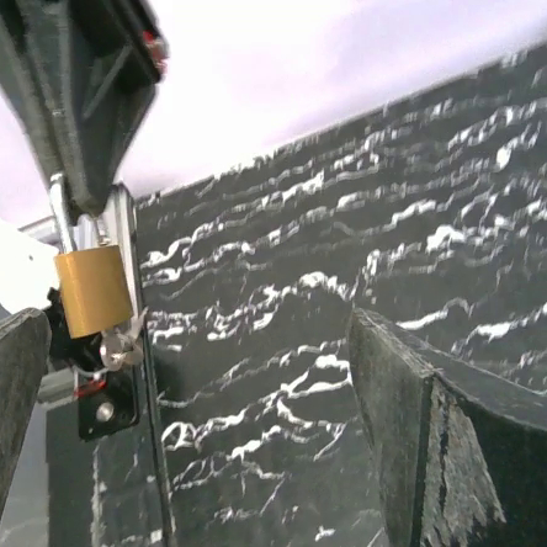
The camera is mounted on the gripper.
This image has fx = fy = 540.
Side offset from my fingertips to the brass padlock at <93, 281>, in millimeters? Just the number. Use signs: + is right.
-40
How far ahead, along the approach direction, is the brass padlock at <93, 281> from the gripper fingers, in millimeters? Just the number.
39
